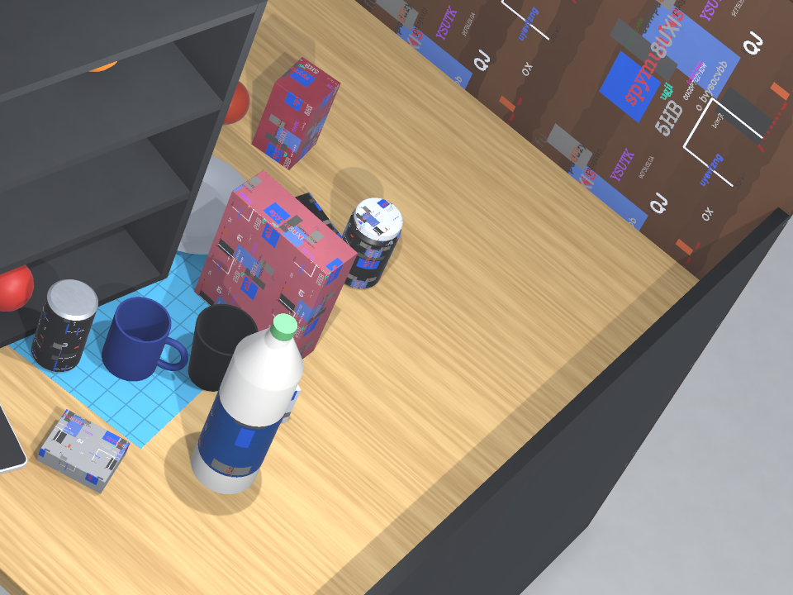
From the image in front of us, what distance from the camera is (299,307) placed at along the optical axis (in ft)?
10.44

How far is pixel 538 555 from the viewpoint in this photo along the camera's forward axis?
12.455ft

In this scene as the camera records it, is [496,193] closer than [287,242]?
No

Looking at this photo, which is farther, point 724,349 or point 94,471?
point 724,349

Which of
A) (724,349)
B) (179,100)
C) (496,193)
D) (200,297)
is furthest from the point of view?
(724,349)

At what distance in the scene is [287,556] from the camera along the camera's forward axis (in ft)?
10.15

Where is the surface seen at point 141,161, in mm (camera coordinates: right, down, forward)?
(-334, -178, 3173)

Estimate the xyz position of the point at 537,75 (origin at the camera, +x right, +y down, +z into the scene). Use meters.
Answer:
(0.210, -0.330, 3.609)

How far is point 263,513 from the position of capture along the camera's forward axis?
3125 millimetres

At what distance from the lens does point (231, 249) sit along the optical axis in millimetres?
3214

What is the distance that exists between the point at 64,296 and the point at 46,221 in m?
0.10

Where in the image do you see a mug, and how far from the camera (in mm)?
(140, 340), 3127 mm

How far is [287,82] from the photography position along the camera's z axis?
3422 mm

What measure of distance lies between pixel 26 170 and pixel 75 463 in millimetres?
404

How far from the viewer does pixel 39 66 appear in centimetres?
273.6

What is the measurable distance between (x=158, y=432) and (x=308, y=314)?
0.25 meters

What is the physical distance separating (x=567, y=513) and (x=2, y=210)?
110.6cm

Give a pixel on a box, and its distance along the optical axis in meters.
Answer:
(296, 113), 3.429 meters

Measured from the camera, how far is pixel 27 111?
2.93 meters
